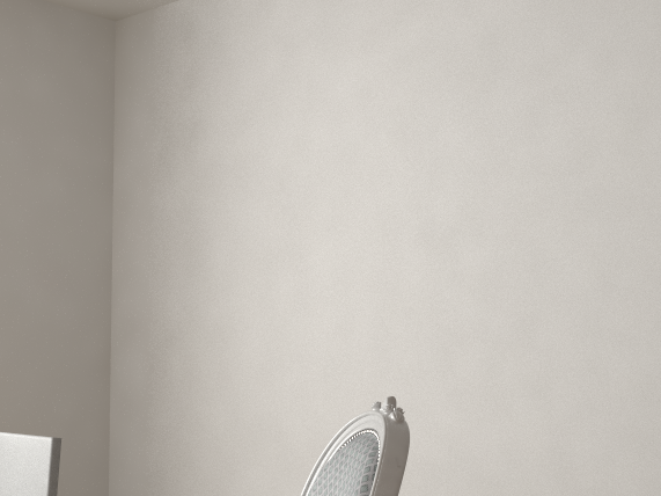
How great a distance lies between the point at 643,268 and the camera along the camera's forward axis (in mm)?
2967

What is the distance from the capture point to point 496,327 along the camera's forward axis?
3295mm

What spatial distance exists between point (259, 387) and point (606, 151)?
167 cm

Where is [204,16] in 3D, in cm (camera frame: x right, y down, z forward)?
(-53, -97, 440)

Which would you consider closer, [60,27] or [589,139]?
[589,139]

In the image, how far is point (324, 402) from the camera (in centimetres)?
378

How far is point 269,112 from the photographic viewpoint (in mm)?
4092

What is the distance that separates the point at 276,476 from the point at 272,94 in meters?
1.49

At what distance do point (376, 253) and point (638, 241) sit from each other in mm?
1000

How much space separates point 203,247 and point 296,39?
3.08 feet

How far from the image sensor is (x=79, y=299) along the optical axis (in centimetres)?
459

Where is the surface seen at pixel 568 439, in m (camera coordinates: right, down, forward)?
(0.73, 0.58, 3.08)

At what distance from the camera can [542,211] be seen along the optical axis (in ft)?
10.5

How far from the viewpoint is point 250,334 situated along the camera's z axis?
4071 mm

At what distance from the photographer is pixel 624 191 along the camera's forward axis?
3.03 meters

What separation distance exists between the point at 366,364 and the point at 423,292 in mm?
357

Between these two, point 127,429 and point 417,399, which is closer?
point 417,399

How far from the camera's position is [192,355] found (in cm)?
430

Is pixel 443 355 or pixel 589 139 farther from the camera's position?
pixel 443 355

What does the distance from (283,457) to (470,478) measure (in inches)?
34.2

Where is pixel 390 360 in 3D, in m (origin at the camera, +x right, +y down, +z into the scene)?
(0.21, 0.40, 3.58)

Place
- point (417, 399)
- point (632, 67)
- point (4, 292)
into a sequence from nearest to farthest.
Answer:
1. point (632, 67)
2. point (417, 399)
3. point (4, 292)

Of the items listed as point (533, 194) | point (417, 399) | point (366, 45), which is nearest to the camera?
point (533, 194)
